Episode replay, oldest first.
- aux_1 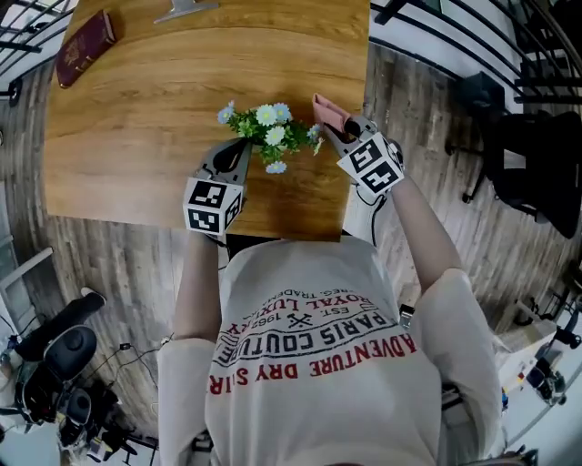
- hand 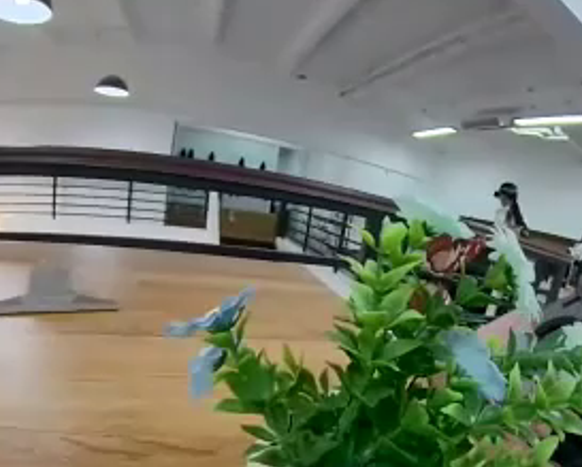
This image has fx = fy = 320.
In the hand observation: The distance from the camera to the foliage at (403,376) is 0.096 meters.
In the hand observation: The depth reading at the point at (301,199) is 0.982 meters.
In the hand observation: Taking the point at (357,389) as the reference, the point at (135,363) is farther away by 0.195 meters.
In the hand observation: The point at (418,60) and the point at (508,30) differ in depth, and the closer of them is the point at (508,30).
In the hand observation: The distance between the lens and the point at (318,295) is 0.628 meters.
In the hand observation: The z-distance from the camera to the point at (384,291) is 0.099 meters.
